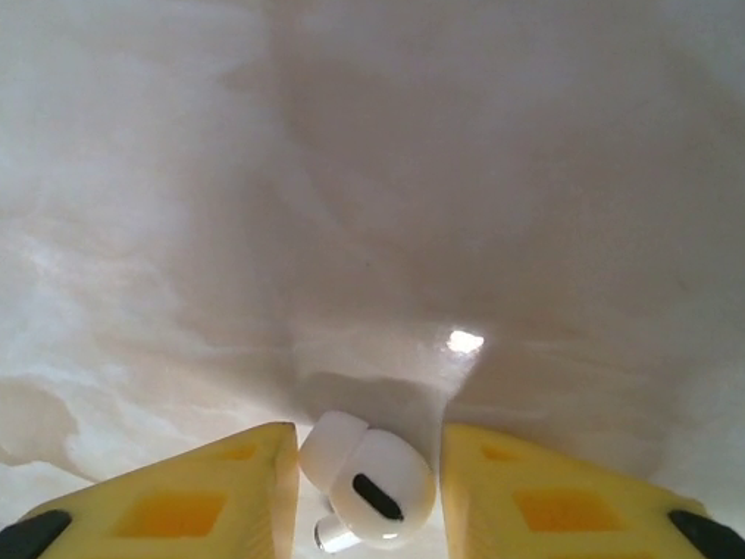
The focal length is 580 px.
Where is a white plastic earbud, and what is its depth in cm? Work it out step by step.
Pixel: (376, 481)
Opposite edges: (313, 483), (432, 474)
Span in the image = √((432 − 313)² + (483 − 474)²) = 119 px
True span ≈ 1.9 cm
Distance = focal length × true span / span in the image = 580 × 1.9 / 119 = 9.3 cm
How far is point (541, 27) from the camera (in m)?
0.063
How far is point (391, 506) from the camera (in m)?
0.085
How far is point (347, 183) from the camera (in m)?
0.077
